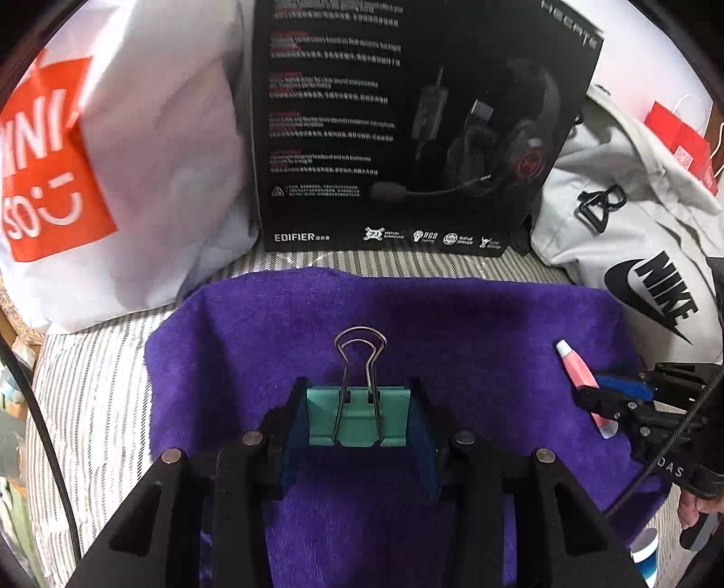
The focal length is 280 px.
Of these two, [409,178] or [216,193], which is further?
[409,178]

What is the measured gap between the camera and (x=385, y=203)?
0.175 metres

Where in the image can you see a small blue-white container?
(645,554)

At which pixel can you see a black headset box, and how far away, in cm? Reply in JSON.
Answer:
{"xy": [407, 127], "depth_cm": 12.9}

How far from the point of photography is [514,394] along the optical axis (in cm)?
15.2

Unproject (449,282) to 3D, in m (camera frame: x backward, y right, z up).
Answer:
(-0.154, 0.053, 0.018)

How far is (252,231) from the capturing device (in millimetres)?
181

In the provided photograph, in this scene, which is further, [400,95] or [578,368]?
[578,368]

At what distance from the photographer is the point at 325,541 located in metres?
0.098

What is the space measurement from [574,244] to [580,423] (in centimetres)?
15.4

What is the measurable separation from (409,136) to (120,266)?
0.565 feet

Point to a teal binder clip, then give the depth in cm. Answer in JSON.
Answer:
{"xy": [360, 419], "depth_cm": 10.6}

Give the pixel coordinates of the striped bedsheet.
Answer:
(91, 385)

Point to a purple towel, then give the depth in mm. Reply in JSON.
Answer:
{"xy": [453, 326], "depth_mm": 164}

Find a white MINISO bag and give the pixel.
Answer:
[113,181]

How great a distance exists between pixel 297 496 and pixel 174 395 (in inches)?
2.90

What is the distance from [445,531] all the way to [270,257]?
208 millimetres

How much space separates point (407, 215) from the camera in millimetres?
185

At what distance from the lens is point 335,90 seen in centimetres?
10.7

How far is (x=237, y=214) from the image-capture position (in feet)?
0.534

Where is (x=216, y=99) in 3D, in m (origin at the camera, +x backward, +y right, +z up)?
(-0.088, -0.066, 0.100)

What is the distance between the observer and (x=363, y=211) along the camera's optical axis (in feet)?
0.585

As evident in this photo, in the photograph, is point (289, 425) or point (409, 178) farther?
point (409, 178)
